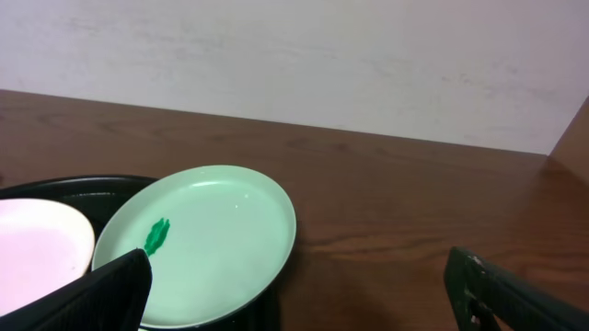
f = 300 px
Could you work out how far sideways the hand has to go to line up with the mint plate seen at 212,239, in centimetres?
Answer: Roughly 8 centimetres to the left.
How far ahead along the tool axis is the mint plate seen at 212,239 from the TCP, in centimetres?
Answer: Approximately 17 centimetres.
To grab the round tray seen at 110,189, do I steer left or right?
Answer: Left, judging by the image.
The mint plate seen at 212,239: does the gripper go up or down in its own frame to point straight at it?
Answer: To aim directly at the mint plate seen at 212,239, the end effector must shift, in its own frame, down.
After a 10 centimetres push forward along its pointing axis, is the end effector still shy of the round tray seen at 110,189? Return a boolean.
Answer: True
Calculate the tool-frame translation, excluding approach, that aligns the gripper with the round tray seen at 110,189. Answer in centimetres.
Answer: Go 22 centimetres to the left and 11 centimetres down.
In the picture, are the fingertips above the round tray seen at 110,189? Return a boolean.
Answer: False.
